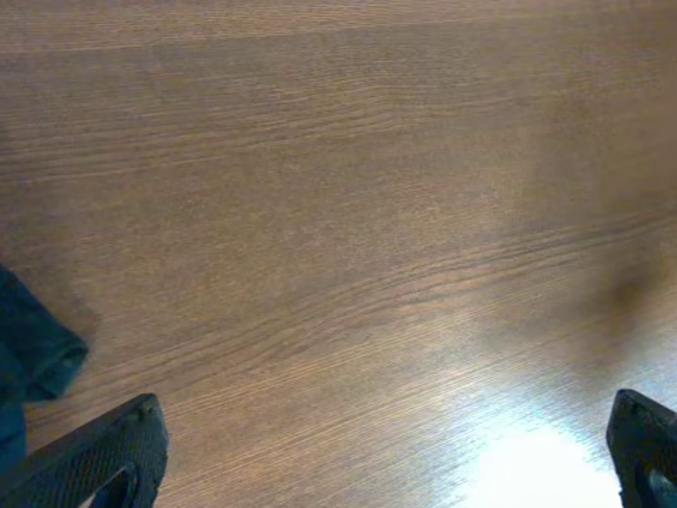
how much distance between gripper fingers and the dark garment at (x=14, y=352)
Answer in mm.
292 mm.
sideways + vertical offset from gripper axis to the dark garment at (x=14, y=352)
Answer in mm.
Left by 229 mm, then down by 102 mm.
